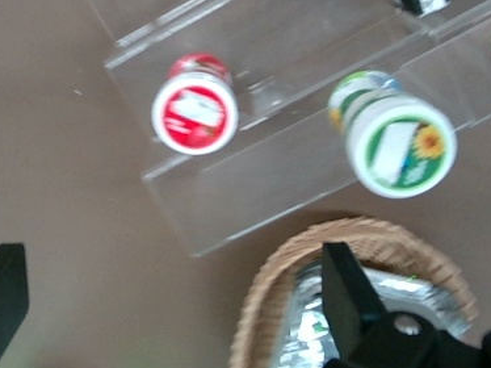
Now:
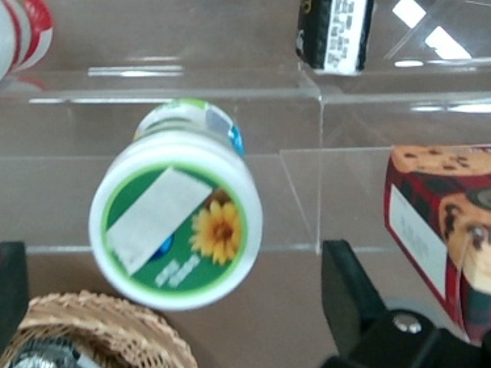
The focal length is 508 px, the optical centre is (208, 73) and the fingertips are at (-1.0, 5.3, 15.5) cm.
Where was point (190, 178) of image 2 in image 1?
[401, 123]
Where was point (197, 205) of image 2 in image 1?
[412, 135]
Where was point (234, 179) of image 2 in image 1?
[424, 112]
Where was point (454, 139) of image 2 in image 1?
out of view
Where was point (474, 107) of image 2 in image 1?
out of view
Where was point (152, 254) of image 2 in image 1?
[401, 169]
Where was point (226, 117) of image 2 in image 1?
[380, 73]
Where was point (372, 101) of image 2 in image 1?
[466, 16]
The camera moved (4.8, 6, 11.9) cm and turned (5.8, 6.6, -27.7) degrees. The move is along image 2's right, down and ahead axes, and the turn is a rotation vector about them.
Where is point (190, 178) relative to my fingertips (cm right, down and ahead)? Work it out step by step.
In image 1: (401, 123)
Lens distortion: small
Without the rotation = (401, 123) rotated by (-5.8, -6.6, 27.7) degrees = (286, 241)
Disparity in x = 286 - 190 = 96 px
Pixels from centre = 286 - 208 = 78 px
Depth = (focal length * move right - pixels from centre * move ahead) / disparity = (508 * 4.8 - 78 * 11.9) / 96 = (2438.4 - 928.2) / 96 = 1510.2 / 96 = 15.7 cm
Right of the camera = (x - centre x) * depth / focal length = (190 - 208) * 15.7 / 508 = -0.6 cm
Down from the camera = (y - centre y) * depth / focal length = (178 - 73) * 15.7 / 508 = 3.2 cm
From the fingertips = (right, down, depth) - fingertips = (-0.6, 3.2, 15.7) - (-1.0, 5.3, 15.5) = (0.4, -2.1, 0.2) cm
Would closing now pinch that exact spot? no
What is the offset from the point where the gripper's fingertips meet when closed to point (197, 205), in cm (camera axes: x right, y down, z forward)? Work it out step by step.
In image 1: (412, 135)
Lens distortion: small
Without the rotation = (412, 135) rotated by (-5.8, -6.6, 27.7) degrees = (290, 257)
Disparity in x = 290 - 197 = 93 px
Pixels from centre = 290 - 208 = 82 px
Depth = (focal length * move right - pixels from centre * move ahead) / disparity = (508 * 4.8 - 82 * 11.9) / 93 = (2438.4 - 975.8) / 93 = 1462.6 / 93 = 15.7 cm
Right of the camera = (x - centre x) * depth / focal length = (197 - 208) * 15.7 / 508 = -0.3 cm
Down from the camera = (y - centre y) * depth / focal length = (205 - 73) * 15.7 / 508 = 4.1 cm
From the fingertips = (right, down, depth) - fingertips = (-0.3, 4.1, 15.7) - (-1.0, 5.3, 15.5) = (0.7, -1.2, 0.2) cm
Would closing now pinch that exact spot? maybe
